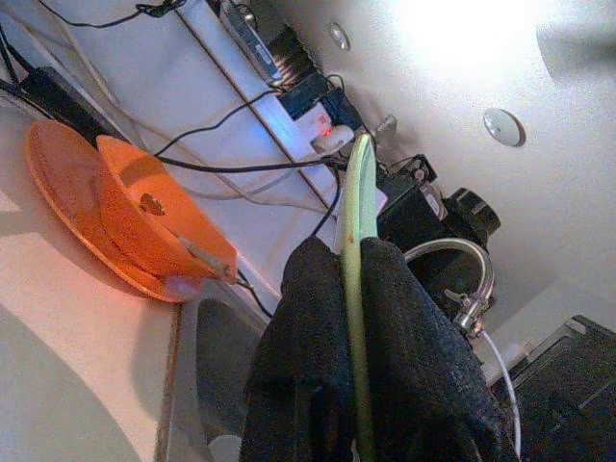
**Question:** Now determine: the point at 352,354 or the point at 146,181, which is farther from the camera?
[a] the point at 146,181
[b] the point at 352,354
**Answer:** a

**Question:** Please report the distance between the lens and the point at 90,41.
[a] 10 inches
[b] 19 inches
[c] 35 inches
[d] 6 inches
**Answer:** b

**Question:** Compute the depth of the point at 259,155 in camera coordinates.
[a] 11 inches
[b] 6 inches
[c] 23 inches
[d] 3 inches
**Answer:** c

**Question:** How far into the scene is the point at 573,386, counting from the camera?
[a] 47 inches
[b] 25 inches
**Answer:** b

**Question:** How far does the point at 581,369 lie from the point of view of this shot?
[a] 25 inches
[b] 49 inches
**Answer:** a

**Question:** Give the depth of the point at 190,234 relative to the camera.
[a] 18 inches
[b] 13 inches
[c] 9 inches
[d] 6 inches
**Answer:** a

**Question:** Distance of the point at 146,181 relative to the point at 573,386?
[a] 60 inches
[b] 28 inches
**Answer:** b

